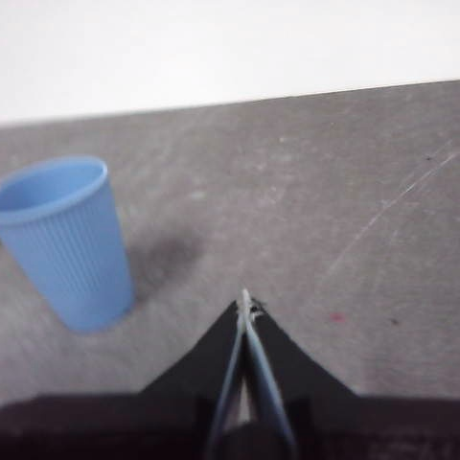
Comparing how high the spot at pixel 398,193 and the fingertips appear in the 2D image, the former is higher.
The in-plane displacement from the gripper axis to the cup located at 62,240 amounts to 11.4 centimeters to the left and 3.3 centimeters down.
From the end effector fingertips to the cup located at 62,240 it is 18.1 centimeters.
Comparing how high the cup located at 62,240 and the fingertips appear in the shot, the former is higher.
